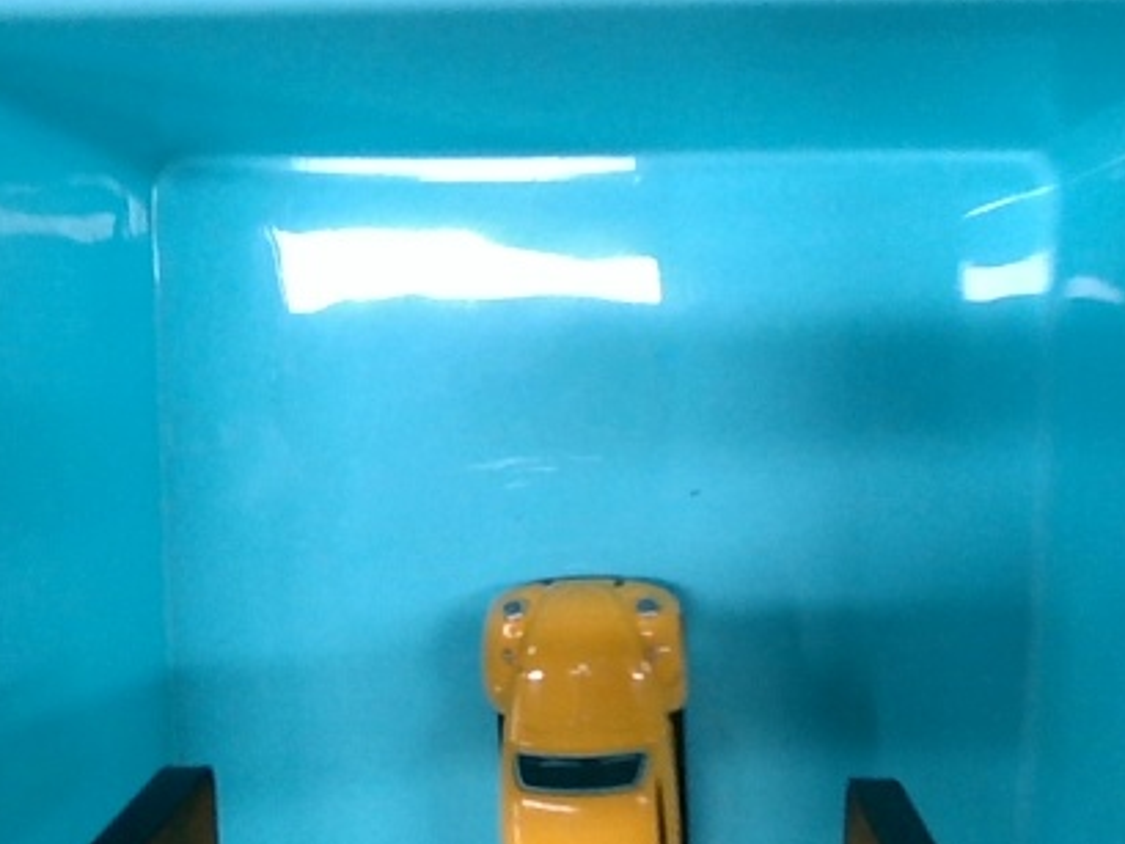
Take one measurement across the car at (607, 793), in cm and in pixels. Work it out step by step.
True size ≈ 4.3 cm
Opposite edges: (502, 796), (683, 792)
Apparent size = sqrt((683 - 502)^2 + (796 - 792)^2) = 181 px
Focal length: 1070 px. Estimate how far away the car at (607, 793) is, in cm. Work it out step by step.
Distance = focal length * true size / apparent size = 1070 * 4.3 / 181 = 25.4 cm
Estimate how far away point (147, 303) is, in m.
0.263
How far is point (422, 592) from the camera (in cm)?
27.5
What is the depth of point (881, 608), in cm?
26.5
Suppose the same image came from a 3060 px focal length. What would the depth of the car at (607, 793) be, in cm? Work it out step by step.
Distance = focal length * true size / apparent size = 3060 * 4.3 / 181 = 72.7 cm
